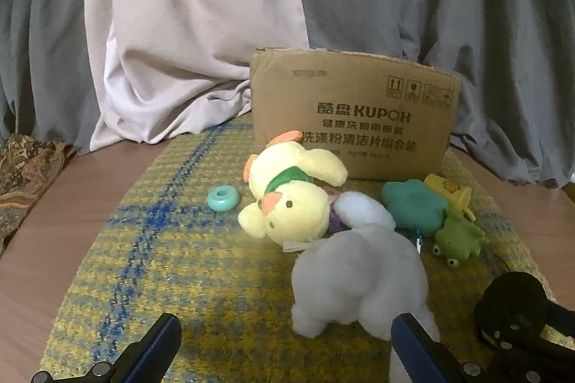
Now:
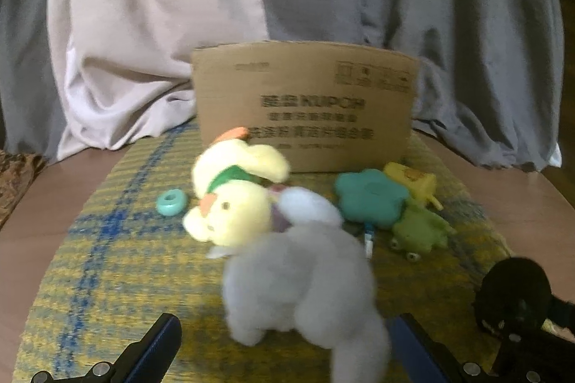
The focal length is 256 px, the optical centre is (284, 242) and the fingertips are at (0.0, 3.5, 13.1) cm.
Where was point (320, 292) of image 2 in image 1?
[387, 288]
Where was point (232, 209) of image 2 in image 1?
[296, 208]
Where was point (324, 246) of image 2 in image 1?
[388, 246]
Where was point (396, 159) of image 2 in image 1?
[435, 171]
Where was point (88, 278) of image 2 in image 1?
[133, 267]
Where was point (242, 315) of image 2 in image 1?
[312, 308]
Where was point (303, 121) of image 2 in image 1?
[354, 129]
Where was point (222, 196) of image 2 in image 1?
[285, 195]
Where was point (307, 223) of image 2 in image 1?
[367, 225]
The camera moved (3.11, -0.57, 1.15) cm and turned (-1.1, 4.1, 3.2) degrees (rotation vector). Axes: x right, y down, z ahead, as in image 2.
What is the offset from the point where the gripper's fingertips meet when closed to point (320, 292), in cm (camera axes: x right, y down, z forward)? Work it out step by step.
In image 1: (387, 288)
Lens distortion: too large to triangulate
Depth ≈ 12.7 cm
Right of the camera = (x - centre x) * depth / focal length = (320 - 284) * 12.7 / 256 = 1.8 cm
Down from the camera = (y - centre y) * depth / focal length = (292 - 242) * 12.7 / 256 = 2.5 cm
Offset = (right, down, depth) - fingertips = (1.8, 2.5, 12.7) - (0.0, 3.5, 13.1) = (1.8, -1.0, -0.4) cm
Between the fingers? yes
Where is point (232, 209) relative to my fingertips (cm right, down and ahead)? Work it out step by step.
In image 1: (296, 208)
Lens distortion: small
Without the rotation = (296, 208) rotated by (1.1, -4.1, -3.2) degrees = (276, 203)
Shift in x = 276 - 232 = 44 px
Pixels from centre = 276 - 284 = -8 px
Depth = (focal length * move right - pixels from centre * move ahead) / shift = (256 * 3.11 - (-8) * 1.15) / 44 = (796.16 - (-9.2)) / 44 = 805.36 / 44 = 18.3 cm
Right of the camera = (x - centre x) * depth / focal length = (232 - 284) * 18.3 / 256 = -3.7 cm
Down from the camera = (y - centre y) * depth / focal length = (209 - 242) * 18.3 / 256 = -2.4 cm
Offset = (right, down, depth) - fingertips = (-3.7, -2.4, 18.3) - (0.0, 3.5, 13.1) = (-3.7, -5.9, 5.2) cm
Between the fingers? no
